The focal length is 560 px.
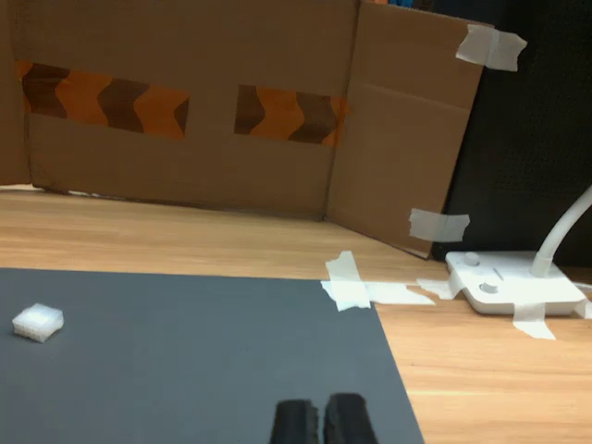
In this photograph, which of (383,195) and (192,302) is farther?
(383,195)

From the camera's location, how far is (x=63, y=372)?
1.253 ft

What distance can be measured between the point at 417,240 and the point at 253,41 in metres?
0.257

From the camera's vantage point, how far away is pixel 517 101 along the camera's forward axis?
49.3 cm

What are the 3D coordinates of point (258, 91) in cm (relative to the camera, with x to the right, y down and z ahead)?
(-3.8, -13.3, 57.3)

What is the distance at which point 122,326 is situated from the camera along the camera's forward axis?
0.430m

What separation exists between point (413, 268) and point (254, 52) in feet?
0.869

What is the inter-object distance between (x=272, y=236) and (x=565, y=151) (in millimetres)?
291

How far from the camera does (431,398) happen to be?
0.401 metres

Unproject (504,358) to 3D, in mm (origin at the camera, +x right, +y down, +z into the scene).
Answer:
(165, 108, 450)

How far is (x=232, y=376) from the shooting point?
1.299 feet

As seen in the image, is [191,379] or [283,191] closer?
[191,379]

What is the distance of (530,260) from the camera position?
0.560 metres

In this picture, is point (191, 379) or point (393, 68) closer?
point (191, 379)

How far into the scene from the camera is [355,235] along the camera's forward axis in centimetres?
60.6

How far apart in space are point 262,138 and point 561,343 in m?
0.343

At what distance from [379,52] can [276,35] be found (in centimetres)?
10.2

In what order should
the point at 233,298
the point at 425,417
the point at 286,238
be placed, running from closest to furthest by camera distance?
the point at 425,417 < the point at 233,298 < the point at 286,238

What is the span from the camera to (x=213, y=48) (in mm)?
556

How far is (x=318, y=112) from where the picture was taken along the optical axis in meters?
0.580

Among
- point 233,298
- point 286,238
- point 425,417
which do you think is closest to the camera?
point 425,417

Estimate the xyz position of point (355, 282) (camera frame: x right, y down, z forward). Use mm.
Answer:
(55, 56, 521)

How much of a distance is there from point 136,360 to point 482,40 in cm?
37.4
